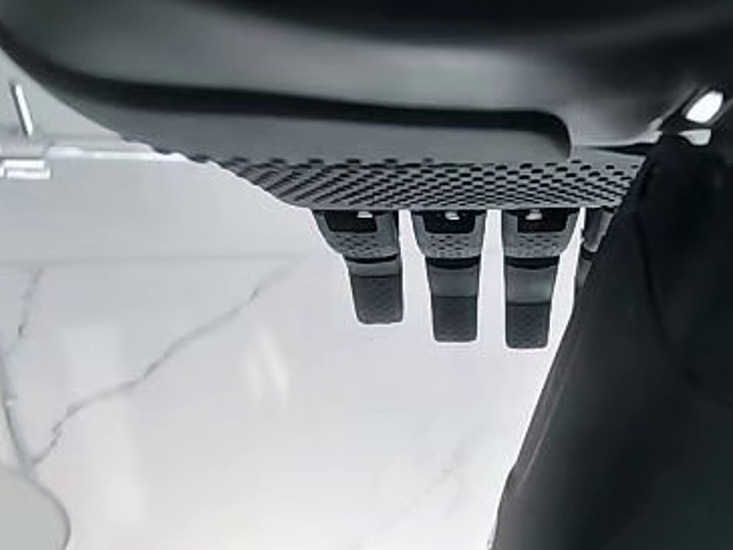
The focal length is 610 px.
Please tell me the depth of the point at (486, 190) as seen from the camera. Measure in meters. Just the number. 0.10
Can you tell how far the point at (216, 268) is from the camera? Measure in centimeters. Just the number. 78
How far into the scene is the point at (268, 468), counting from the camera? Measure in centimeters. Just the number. 92
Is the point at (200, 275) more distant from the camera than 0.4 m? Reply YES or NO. YES
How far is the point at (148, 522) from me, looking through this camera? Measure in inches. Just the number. 35
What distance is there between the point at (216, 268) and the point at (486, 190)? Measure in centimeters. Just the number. 71
